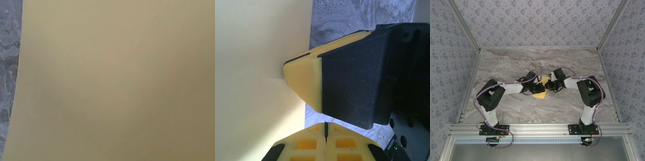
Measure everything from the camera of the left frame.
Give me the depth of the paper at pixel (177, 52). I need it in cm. approximately 7.8 cm
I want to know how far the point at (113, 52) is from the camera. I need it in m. approximately 0.094 m
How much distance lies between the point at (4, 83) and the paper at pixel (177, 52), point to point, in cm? approximately 9.7 cm
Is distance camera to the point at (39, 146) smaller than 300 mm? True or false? true
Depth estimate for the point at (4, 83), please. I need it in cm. approximately 15.1 cm
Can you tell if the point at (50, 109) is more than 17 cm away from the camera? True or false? false
